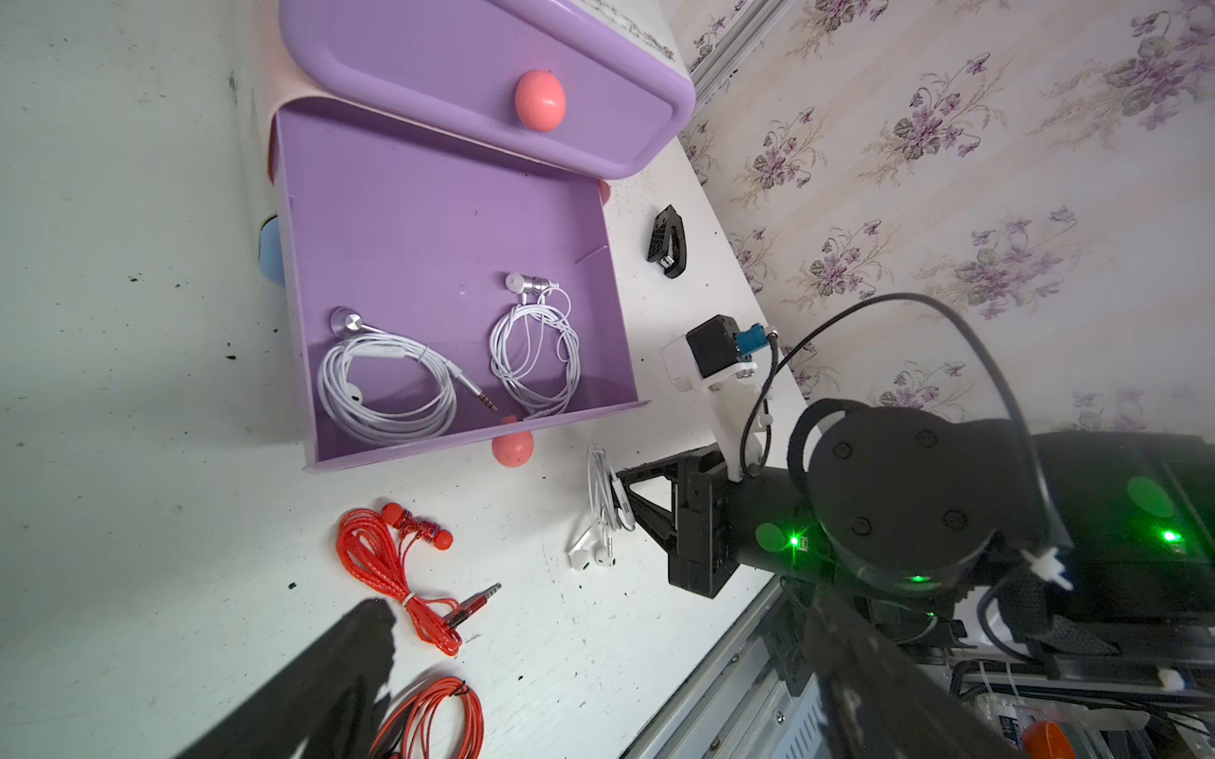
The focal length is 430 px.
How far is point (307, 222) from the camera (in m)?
0.222
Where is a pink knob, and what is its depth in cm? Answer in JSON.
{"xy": [538, 93], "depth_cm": 19.3}
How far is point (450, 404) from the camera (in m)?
0.246
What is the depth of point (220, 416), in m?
0.237
